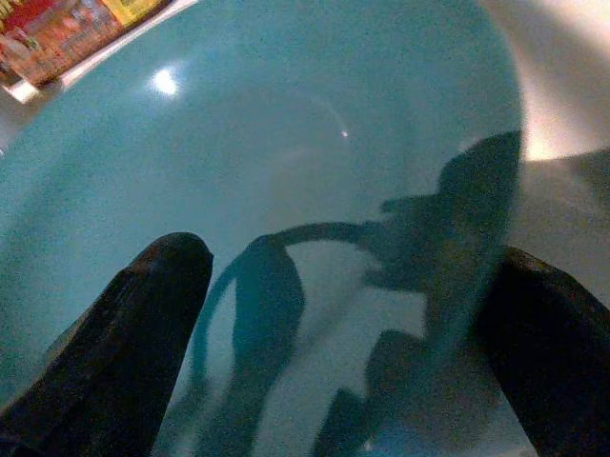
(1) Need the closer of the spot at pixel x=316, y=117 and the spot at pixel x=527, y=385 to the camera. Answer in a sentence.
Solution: Checking the spot at pixel x=316, y=117 against the spot at pixel x=527, y=385, the one with less depth is the spot at pixel x=527, y=385.
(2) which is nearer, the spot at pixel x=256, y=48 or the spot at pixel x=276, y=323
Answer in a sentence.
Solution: For the spot at pixel x=256, y=48 versus the spot at pixel x=276, y=323, closer to the camera is the spot at pixel x=276, y=323.
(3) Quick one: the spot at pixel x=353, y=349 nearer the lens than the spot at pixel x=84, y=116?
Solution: yes
